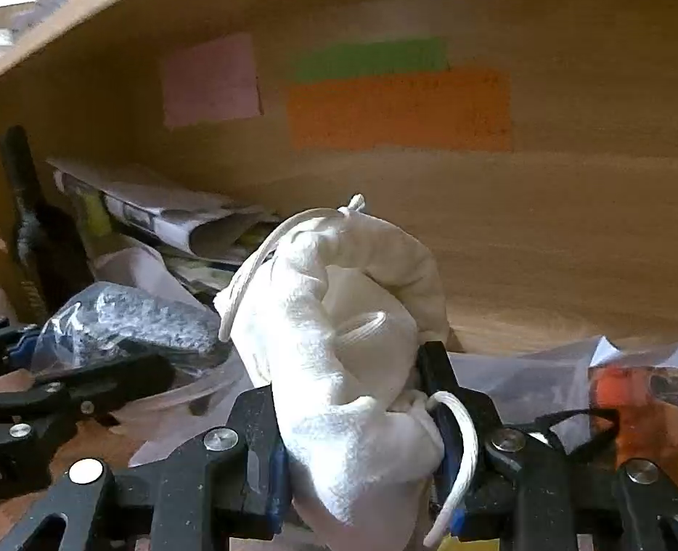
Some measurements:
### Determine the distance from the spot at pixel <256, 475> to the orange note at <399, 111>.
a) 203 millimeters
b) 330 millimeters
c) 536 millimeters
b) 330 millimeters

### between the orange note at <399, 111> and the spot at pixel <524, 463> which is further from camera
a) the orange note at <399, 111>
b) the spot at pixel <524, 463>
a) the orange note at <399, 111>

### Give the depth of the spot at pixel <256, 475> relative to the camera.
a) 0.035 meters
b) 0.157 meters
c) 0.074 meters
c) 0.074 meters

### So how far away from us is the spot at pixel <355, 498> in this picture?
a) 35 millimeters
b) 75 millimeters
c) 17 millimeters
b) 75 millimeters

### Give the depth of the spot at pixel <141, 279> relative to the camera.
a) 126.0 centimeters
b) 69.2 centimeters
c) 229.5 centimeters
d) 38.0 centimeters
d) 38.0 centimeters

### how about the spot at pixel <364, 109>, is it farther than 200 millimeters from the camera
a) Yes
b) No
a) Yes

